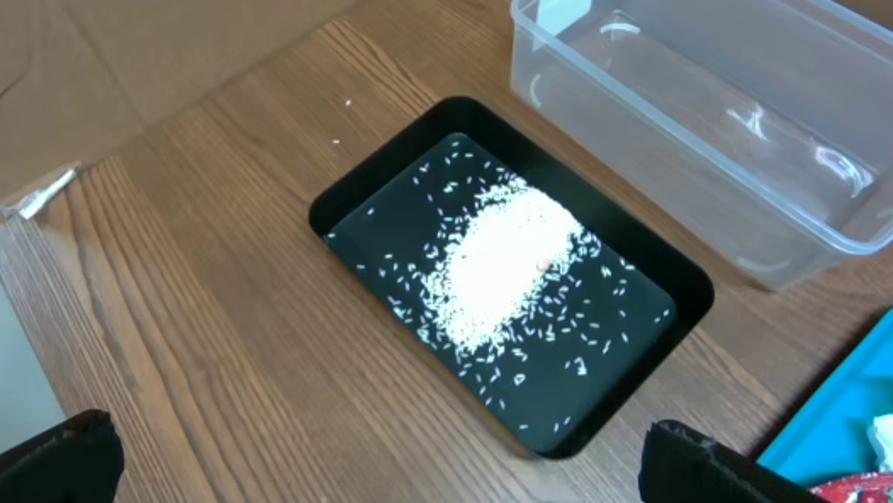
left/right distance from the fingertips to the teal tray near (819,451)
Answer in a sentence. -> The horizontal offset in the image from the tool tip to the teal tray is 11.7 inches right.
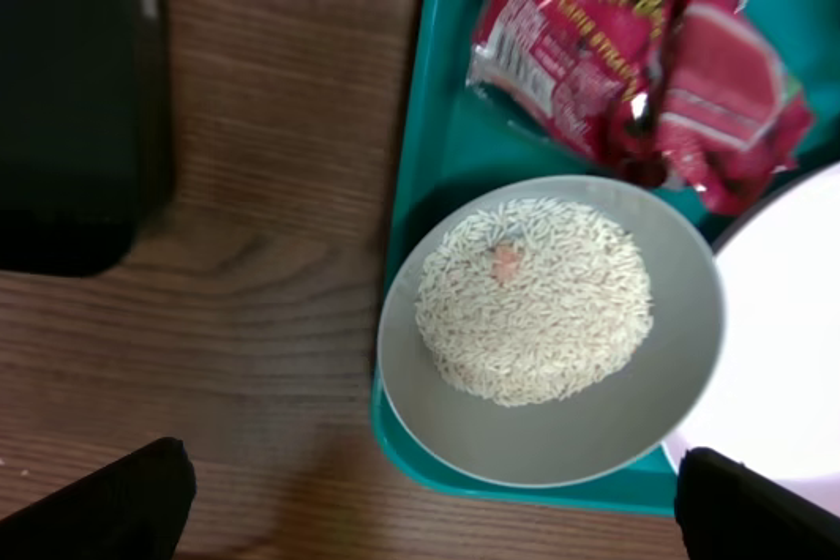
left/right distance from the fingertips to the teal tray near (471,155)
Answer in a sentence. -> The horizontal offset in the image from the tool tip to the teal tray is 0.6 inches right.
